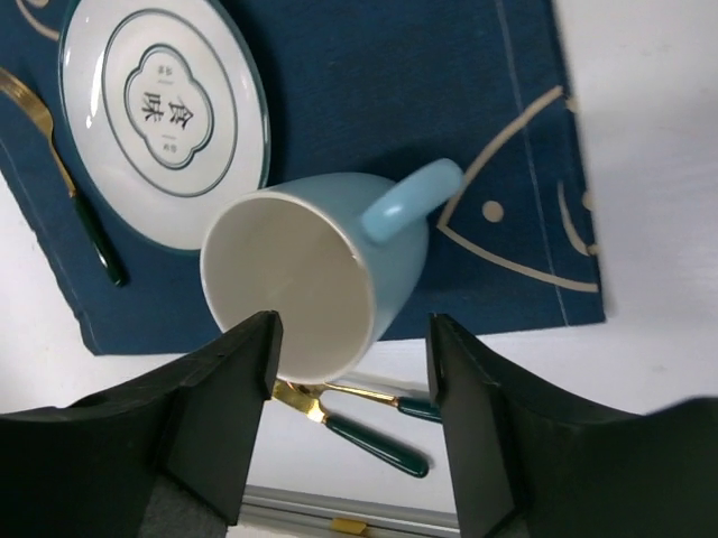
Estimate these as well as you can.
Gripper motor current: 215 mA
Question: Depth to point x=174, y=298, please. Tell me briefly.
Answer: Estimated at 359 mm.

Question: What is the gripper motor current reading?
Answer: The gripper motor current is 215 mA.

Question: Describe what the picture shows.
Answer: A light blue mug with a pale inside is near two dark gripper fingers, with a white plate, a dark blue placemat and green-handled cutlery on a white surface.

Question: Which of point x=143, y=230 or the cup seen at x=325, y=263 is the shorter distance from the camera? Tell me briefly.
Answer: The cup seen at x=325, y=263.

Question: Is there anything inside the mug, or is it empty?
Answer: The mug looks empty.

Question: Say how far the cup seen at x=325, y=263 is from point x=332, y=167. Tell me briefly.
Answer: Roughly 62 mm.

